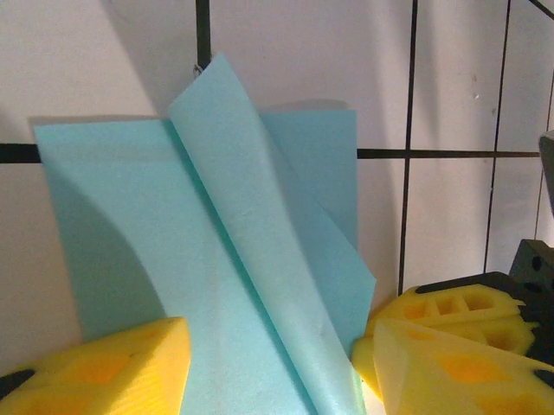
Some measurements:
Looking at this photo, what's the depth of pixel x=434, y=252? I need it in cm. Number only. 18.1
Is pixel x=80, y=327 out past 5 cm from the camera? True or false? True.
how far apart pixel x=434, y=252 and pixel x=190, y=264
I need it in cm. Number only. 13.8
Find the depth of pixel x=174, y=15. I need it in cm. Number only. 8.5
